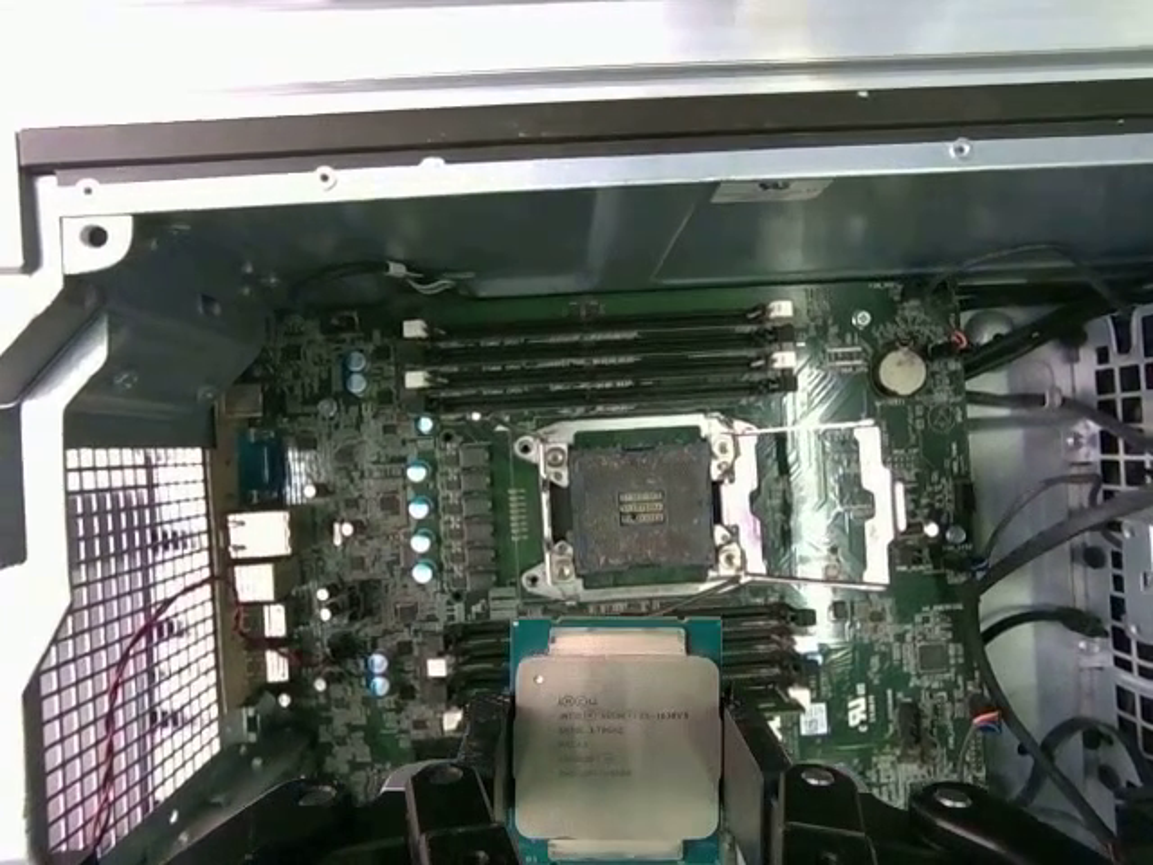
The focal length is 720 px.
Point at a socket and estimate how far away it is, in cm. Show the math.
Pixel: (629, 512)
Endpoints: (541, 513), (749, 501)
Apparent size = √((749 − 541)² + (513 − 501)²) = 208 px
Actual size ≈ 8.6 cm
Distance = focal length × actual size ÷ apparent size = 720 × 8.6 ÷ 208 = 29.8 cm
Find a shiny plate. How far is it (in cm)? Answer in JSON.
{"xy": [820, 505], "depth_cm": 30.3}
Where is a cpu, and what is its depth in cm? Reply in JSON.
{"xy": [618, 741], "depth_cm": 14.7}
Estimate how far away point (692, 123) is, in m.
0.152
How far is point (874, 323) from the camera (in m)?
0.305
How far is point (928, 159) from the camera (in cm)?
15.4
